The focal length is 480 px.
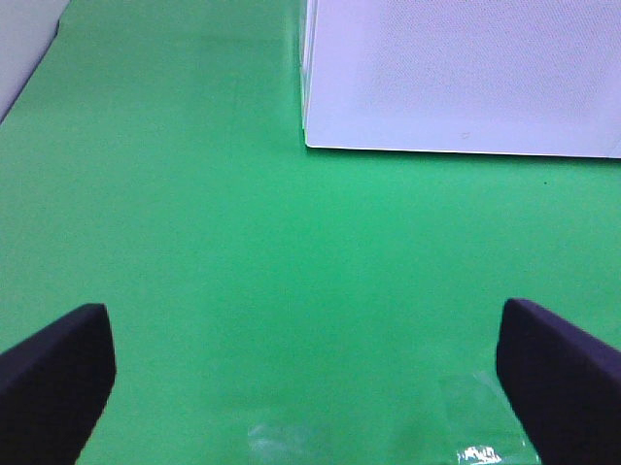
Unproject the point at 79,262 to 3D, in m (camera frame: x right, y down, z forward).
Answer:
(-0.210, 0.027, 0.438)

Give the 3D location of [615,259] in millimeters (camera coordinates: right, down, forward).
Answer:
(295, 26, 471)

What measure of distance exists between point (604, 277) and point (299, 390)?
30.7cm

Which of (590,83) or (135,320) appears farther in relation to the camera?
(590,83)

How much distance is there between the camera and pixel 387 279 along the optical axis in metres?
0.444

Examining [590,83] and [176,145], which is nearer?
[590,83]

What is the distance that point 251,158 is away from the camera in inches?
21.30

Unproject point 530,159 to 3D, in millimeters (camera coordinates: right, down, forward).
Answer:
(255, -85, 559)

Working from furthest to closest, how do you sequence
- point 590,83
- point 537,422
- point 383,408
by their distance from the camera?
1. point 590,83
2. point 383,408
3. point 537,422

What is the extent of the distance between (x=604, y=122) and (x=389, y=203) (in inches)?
9.84

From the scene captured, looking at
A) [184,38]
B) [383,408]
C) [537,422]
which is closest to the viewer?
[537,422]

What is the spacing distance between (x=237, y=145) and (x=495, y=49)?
288 millimetres

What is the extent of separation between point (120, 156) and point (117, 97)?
0.115 m

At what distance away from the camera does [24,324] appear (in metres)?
0.397

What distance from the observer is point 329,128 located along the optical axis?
51.2 cm

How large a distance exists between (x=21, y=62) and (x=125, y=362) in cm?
46.8

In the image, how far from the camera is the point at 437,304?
43.0cm

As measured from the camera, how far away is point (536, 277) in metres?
0.455

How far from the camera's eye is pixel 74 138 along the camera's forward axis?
54.8 centimetres

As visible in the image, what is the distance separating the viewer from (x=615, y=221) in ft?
1.649

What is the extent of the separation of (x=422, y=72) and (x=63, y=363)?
0.440 meters

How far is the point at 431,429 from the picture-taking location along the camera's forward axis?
362 millimetres
